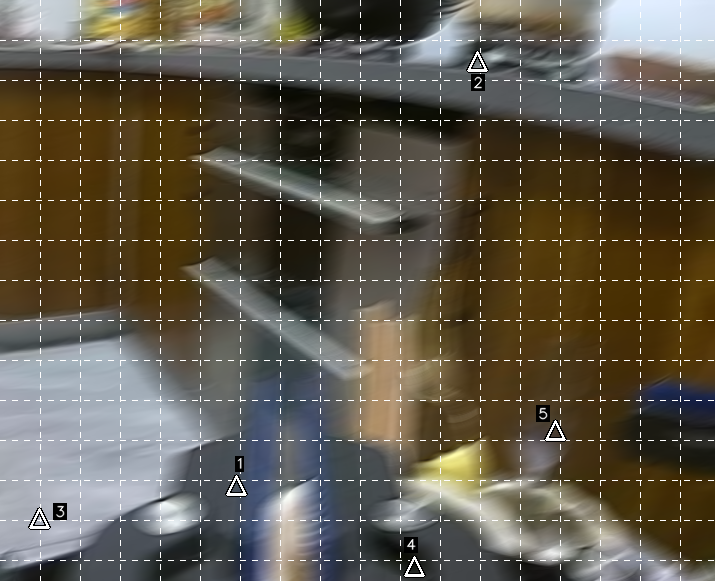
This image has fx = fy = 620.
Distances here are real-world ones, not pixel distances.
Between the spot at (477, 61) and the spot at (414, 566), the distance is 97.3 cm.
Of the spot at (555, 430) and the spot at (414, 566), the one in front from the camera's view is the spot at (414, 566).
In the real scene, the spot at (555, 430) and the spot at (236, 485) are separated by 22.2 cm, point to point.
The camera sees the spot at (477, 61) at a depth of 94.3 cm.
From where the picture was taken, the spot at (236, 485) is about 9.2 cm away.
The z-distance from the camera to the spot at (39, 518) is 93.9 cm.
